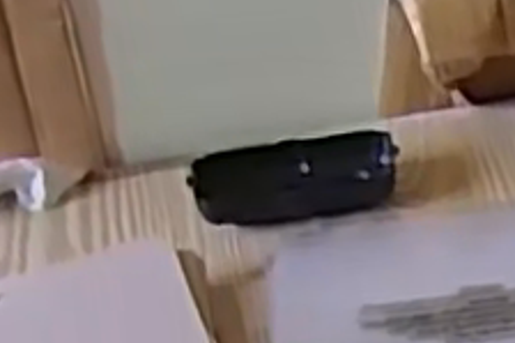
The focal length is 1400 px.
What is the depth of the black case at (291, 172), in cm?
75.9
